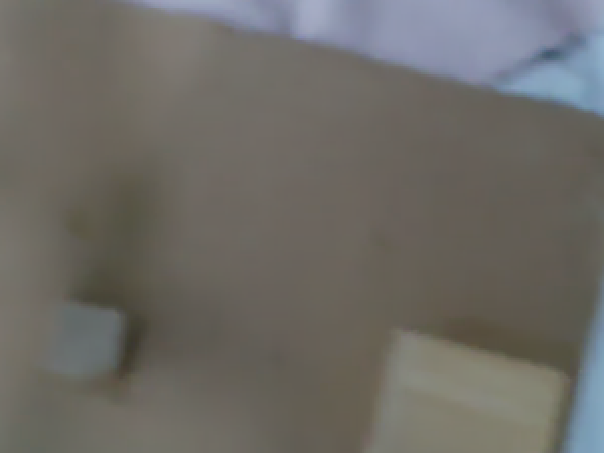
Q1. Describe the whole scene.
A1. The photo is very blurry and shows a plain brown surface filling most of the view. A small pale grey block-like object sits at the lower left, and a larger pale yellow boxy object is partly cut off at the lower right. Pale pinkish and bluish areas lie beyond the surface along the top and right edges.

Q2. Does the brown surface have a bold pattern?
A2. No, it looks mostly plain, with only soft shadows and faint marks.

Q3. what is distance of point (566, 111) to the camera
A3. approximately 0.42 metres

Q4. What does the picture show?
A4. A blurry view of a brown surface with a small greyish block-like object and a larger pale yellow, box-like object on it.

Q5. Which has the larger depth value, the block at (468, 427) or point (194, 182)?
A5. point (194, 182)

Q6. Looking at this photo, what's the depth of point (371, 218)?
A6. approximately 0.41 metres

